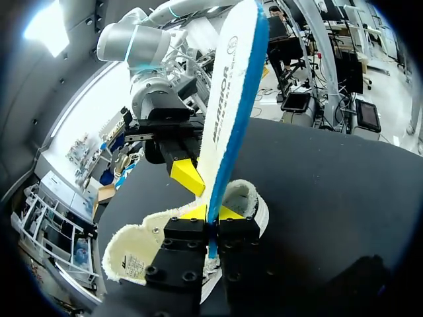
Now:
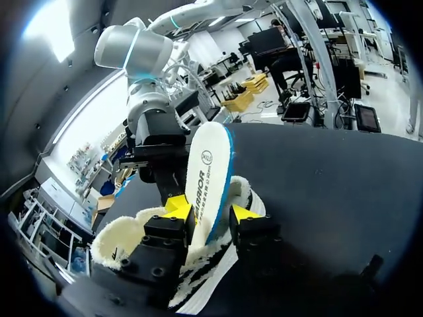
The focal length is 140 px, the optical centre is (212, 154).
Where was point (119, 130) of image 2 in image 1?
[117, 118]
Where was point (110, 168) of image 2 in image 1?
[109, 156]
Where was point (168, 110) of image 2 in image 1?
moved
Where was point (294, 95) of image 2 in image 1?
[294, 85]
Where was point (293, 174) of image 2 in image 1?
[292, 176]
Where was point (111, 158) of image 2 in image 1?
[110, 146]
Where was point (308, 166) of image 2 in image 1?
[307, 169]
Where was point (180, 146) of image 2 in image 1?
moved
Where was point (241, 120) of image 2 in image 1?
hidden
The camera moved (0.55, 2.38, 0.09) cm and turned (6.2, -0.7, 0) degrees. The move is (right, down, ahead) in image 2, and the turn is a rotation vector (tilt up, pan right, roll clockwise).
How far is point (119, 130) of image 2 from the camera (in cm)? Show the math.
Same point in image 1: (117, 118)
Lens distortion: too large to triangulate
Depth ≈ 352.1 cm
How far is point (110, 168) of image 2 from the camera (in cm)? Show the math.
Same point in image 1: (109, 156)
Lens distortion: too large to triangulate
Depth ≈ 329.7 cm
